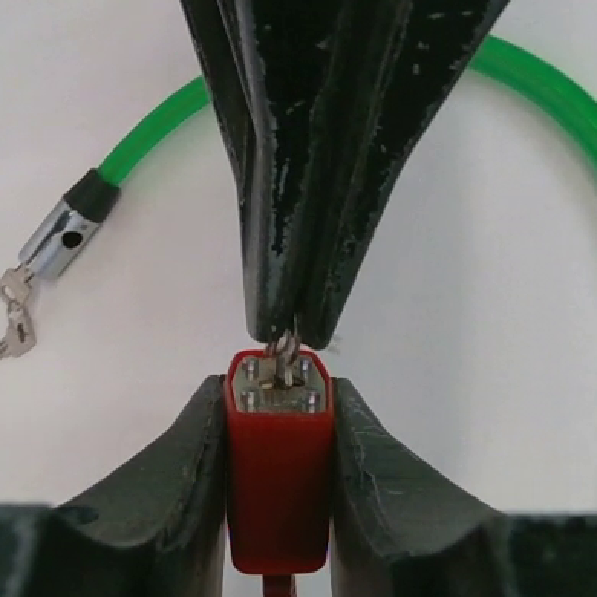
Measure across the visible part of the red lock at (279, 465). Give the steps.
Actual size ≈ 3.7 cm
Opposite edges: (279, 360), (279, 573)
Size in pixels = 573 − 360 = 213 px
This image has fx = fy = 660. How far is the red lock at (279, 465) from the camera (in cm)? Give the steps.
Distance = focal length × actual size ÷ size in pixels = 660 × 3.7 ÷ 213 = 11.5 cm
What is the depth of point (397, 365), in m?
0.230
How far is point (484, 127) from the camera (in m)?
0.234
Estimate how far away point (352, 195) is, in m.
0.093
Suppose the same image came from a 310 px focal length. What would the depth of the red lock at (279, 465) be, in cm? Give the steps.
Distance = focal length × actual size ÷ size in pixels = 310 × 3.7 ÷ 213 = 5.4 cm
